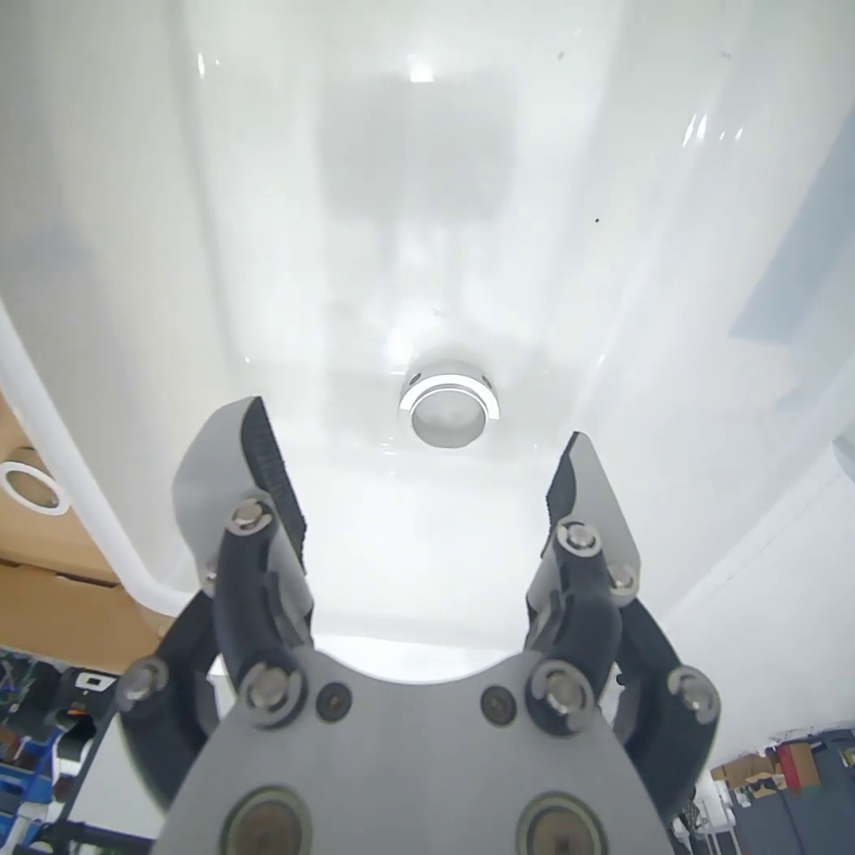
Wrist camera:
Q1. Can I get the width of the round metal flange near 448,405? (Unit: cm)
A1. 4.5

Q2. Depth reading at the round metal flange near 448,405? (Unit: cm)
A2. 19.1

